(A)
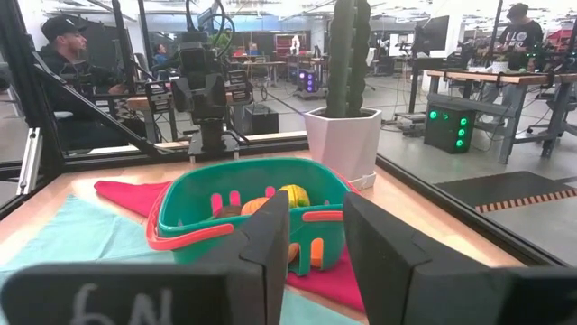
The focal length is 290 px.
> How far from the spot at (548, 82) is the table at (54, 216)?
~3.48 metres
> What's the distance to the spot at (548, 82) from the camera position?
~2.56 metres
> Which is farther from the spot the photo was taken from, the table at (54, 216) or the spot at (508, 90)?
the spot at (508, 90)
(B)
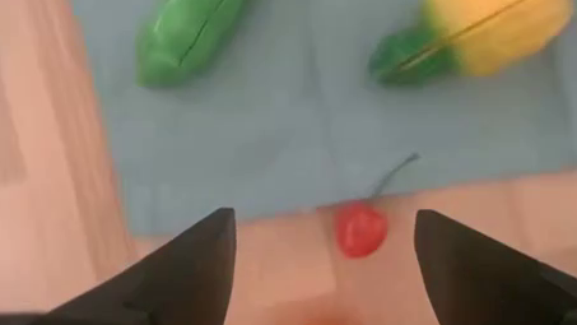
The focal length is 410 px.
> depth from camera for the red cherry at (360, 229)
~0.18 metres
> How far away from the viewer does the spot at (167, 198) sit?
~0.20 metres
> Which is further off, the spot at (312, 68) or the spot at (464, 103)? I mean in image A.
the spot at (312, 68)
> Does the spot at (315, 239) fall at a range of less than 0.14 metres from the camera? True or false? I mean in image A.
false
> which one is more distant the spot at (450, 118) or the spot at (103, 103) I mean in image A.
the spot at (450, 118)
